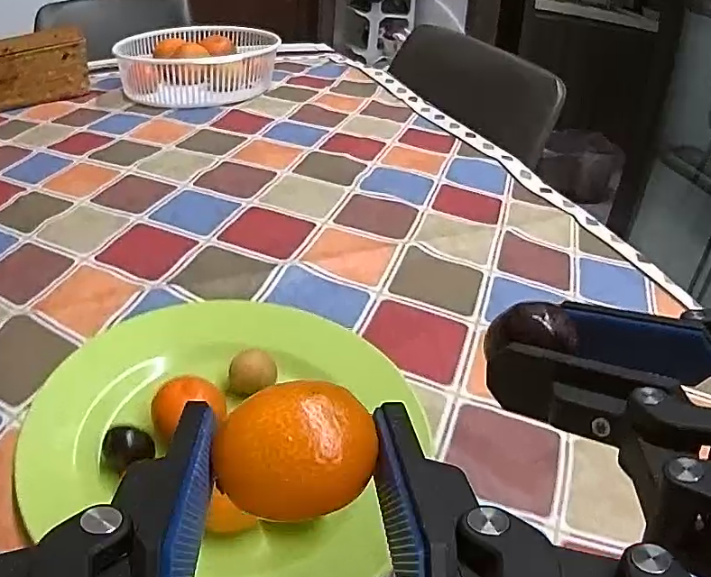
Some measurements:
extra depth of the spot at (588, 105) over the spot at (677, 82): 1047 mm
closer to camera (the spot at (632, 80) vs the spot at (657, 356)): the spot at (657, 356)
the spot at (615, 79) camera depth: 2224 mm
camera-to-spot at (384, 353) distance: 362 mm
